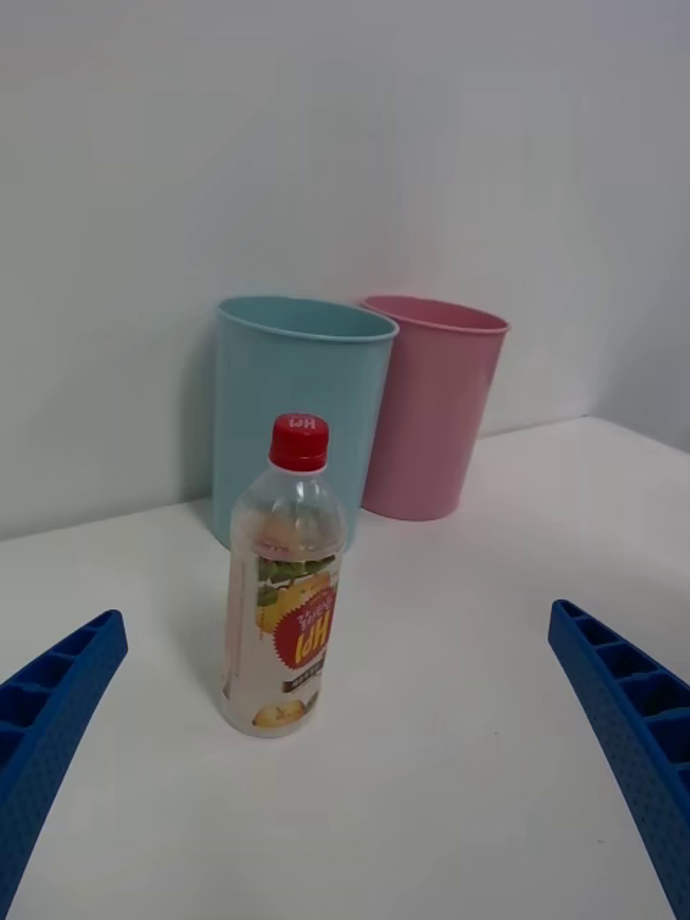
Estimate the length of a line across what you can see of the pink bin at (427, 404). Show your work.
Actual size ≈ 26.7 cm
Edges: (434, 299), (434, 519)
Size in the image = 519 - 299 = 220 px
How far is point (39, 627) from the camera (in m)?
0.42
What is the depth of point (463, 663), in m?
0.44
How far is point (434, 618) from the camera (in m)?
0.49
